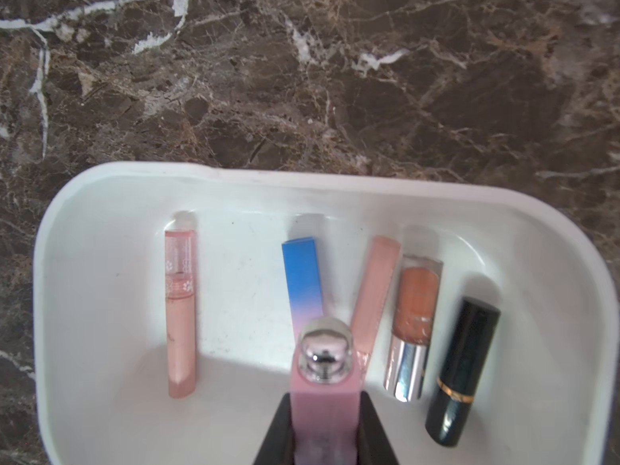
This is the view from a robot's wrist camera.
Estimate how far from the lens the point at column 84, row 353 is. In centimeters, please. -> approx. 15.4 centimeters
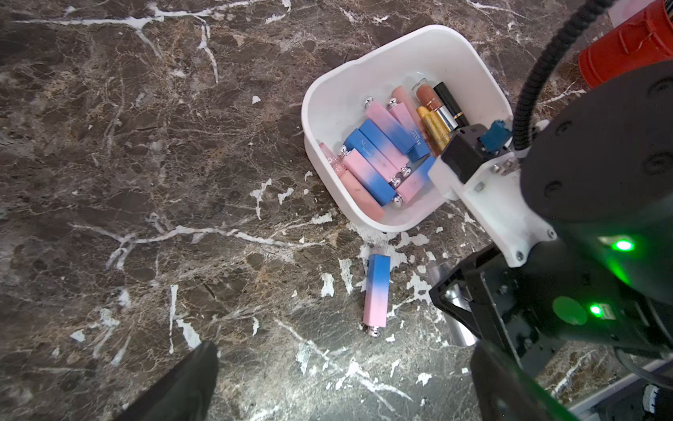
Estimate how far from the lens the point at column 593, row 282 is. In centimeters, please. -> approx. 13.0 centimeters
